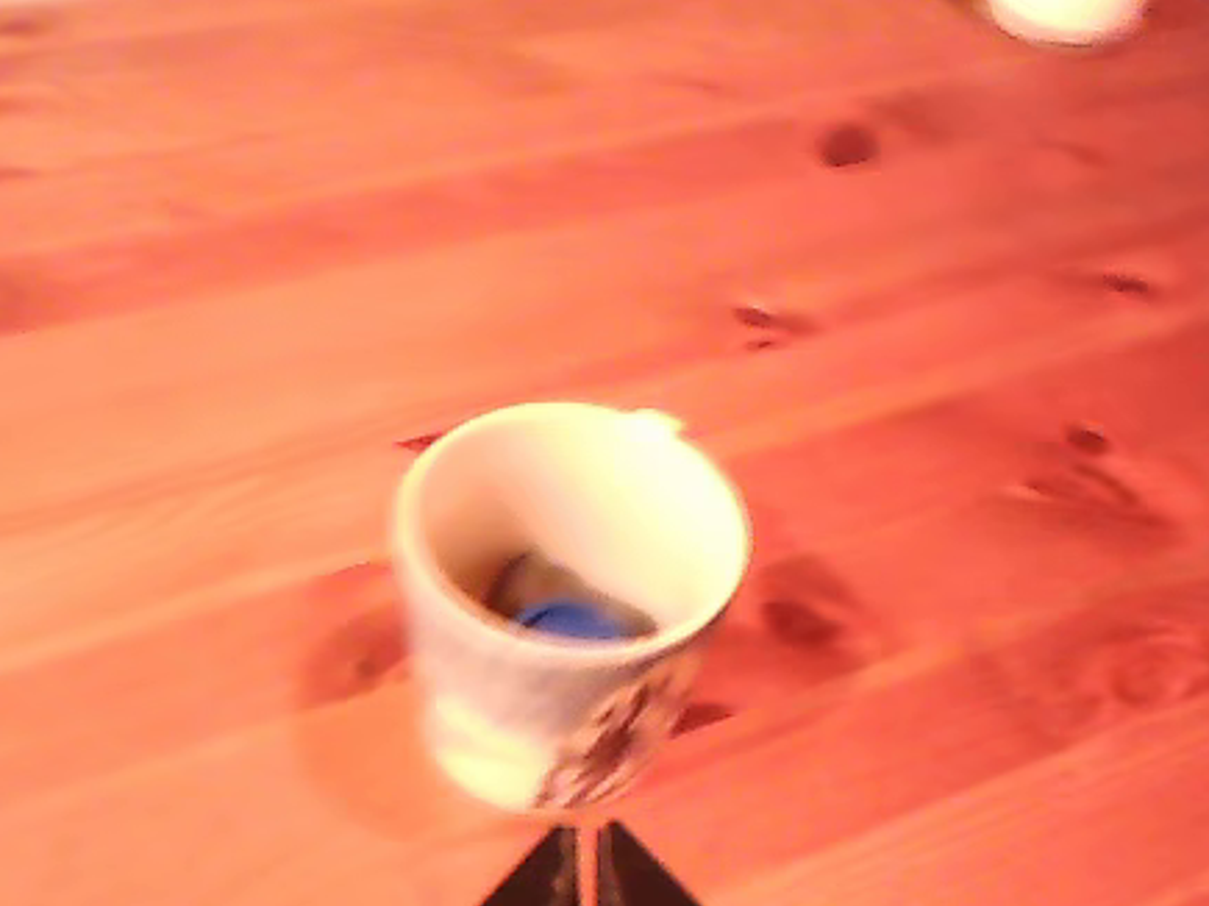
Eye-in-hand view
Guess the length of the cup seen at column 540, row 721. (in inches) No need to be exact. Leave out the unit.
4
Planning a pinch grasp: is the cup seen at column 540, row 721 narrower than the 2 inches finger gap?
No.
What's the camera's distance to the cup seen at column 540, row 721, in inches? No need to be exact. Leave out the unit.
12
